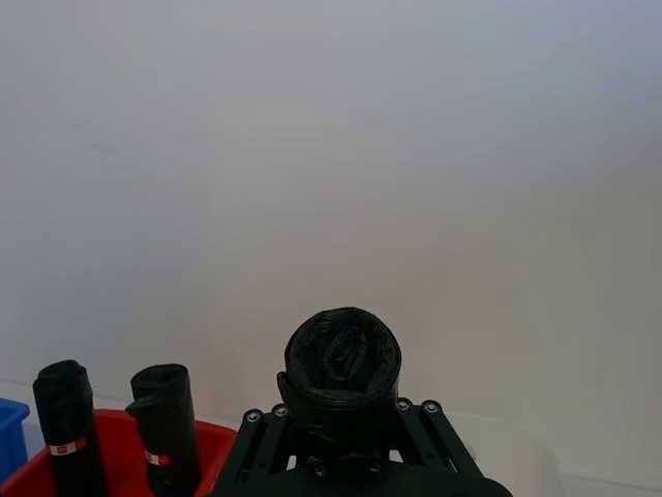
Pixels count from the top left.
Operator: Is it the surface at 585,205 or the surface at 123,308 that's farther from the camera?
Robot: The surface at 123,308
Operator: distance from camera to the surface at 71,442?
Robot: Roughly 36.3 centimetres
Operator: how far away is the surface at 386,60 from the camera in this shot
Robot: Roughly 38.6 centimetres
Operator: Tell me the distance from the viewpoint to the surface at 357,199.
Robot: Roughly 42.6 centimetres
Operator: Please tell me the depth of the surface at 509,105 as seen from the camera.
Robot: Roughly 37.4 centimetres
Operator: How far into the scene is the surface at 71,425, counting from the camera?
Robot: Roughly 35.8 centimetres
